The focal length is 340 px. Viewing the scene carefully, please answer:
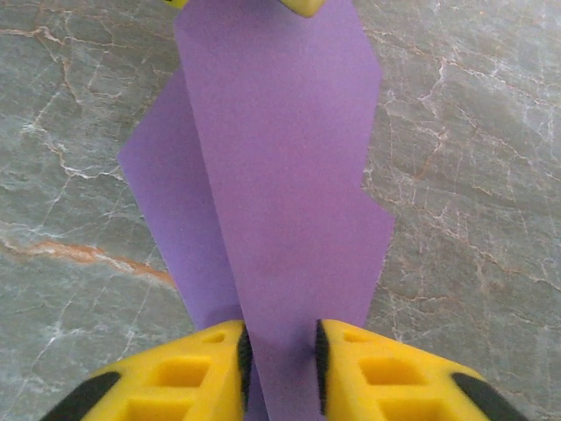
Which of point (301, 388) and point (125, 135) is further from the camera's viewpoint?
point (125, 135)

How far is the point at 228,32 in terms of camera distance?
0.102 metres

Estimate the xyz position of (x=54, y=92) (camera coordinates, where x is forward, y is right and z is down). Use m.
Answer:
(0.138, -0.093, -0.047)

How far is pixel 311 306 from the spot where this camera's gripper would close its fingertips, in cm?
1.6

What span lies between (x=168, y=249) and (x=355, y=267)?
0.066 m

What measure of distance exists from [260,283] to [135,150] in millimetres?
76

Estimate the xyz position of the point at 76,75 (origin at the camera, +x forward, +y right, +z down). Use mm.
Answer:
(144, -88, -56)

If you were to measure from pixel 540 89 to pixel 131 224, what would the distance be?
0.243 m

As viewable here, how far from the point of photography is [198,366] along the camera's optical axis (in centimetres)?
7.1

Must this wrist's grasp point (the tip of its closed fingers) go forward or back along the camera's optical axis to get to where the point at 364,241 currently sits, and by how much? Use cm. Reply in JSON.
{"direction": "forward", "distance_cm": 3.7}

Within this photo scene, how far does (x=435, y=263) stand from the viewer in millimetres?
139

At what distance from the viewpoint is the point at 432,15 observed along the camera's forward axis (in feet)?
0.725

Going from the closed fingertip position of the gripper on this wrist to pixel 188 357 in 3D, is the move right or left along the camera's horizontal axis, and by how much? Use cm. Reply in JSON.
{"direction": "left", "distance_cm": 2.0}

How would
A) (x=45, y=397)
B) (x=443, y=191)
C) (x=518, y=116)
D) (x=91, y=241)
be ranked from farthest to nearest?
(x=518, y=116), (x=443, y=191), (x=91, y=241), (x=45, y=397)

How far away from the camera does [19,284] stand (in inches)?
4.16

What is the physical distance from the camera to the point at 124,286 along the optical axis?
0.112 metres

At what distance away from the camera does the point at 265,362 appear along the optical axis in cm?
9.4

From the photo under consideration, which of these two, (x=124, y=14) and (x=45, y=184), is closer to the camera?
(x=45, y=184)

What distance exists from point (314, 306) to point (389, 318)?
36 mm

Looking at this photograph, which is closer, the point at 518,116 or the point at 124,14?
the point at 124,14

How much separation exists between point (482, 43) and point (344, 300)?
202mm

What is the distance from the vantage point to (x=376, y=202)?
146 millimetres

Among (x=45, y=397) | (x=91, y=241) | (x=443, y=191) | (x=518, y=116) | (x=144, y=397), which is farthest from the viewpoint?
(x=518, y=116)

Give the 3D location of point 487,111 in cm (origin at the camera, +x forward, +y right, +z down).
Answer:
(18.9, 11.4, -5.3)

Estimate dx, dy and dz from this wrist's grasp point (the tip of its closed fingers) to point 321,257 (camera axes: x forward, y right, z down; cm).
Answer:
(2.1, 1.2, -1.9)

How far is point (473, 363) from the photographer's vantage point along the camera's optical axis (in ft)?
0.408

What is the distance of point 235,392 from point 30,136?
4.73 inches
